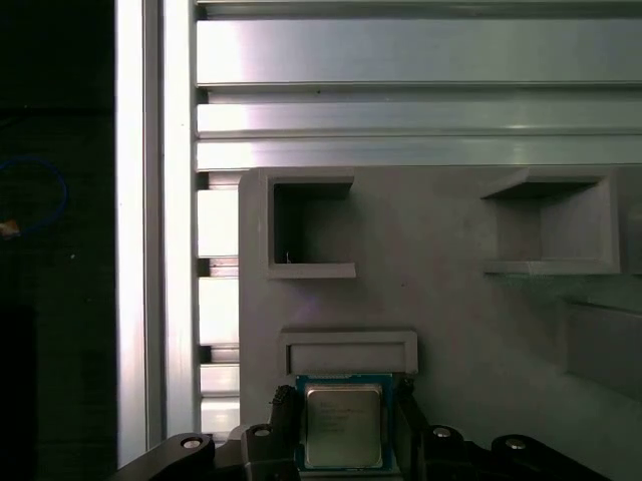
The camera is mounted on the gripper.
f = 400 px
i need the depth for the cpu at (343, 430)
approximately 6 in
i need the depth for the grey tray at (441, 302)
approximately 7 in
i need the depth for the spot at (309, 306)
approximately 7 in
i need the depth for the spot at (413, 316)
approximately 7 in
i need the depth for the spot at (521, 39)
approximately 7 in
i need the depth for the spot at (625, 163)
approximately 7 in
